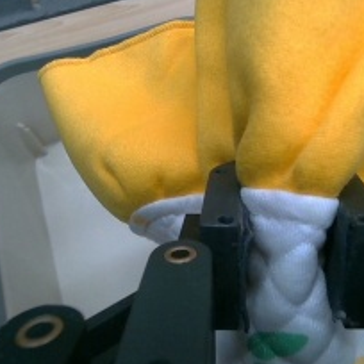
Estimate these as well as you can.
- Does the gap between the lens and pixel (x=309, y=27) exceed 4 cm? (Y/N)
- Y
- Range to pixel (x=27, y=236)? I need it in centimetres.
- I'd estimate 28.4 cm.
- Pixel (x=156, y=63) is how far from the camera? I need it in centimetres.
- Somewhere near 14.1 cm.
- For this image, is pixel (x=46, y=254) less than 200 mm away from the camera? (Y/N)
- N
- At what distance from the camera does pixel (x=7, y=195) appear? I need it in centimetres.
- 28.0 cm or so.
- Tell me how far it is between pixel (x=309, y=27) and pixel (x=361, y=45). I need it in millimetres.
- That's roughly 10 mm.
